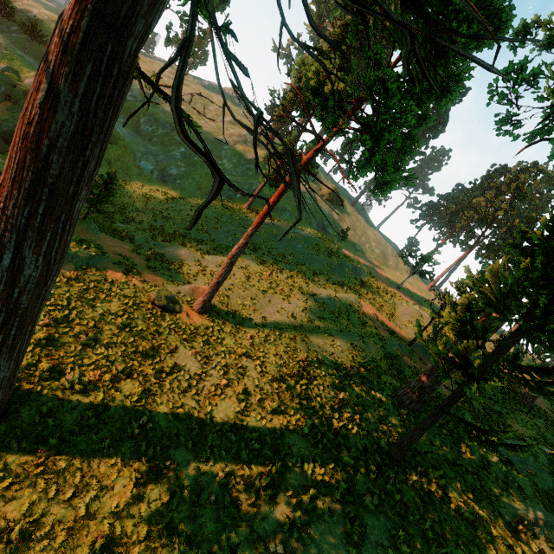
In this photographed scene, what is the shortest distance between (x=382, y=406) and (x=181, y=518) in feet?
32.4

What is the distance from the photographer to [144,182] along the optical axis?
35469mm

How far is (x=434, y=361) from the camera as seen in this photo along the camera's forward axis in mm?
10625

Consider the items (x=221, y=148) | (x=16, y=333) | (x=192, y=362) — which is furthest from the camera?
(x=221, y=148)

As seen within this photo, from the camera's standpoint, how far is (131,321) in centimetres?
1325

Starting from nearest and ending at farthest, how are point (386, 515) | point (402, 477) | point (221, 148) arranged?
point (386, 515)
point (402, 477)
point (221, 148)

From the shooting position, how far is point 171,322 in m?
14.5

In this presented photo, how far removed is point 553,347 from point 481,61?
30.6 ft

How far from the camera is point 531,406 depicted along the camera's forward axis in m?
23.9

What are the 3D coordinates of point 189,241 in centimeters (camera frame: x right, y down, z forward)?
(-821, -327, 2588)

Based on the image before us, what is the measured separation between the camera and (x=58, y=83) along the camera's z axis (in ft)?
15.9

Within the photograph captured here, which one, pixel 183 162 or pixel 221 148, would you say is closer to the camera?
pixel 183 162

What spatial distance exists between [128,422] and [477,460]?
15.5 m

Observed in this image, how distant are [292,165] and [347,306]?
20577mm

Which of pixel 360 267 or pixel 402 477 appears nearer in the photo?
pixel 402 477

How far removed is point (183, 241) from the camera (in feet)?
84.3

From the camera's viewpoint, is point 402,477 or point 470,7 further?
point 402,477

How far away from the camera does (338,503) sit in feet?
28.7

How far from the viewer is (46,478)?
7.29 m

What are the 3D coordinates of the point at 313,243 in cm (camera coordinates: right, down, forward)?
(430, -389, 3234)

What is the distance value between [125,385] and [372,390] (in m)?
11.6

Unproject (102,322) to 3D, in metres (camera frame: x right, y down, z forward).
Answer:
(-7.91, 2.06, 12.55)

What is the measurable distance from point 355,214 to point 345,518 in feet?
211
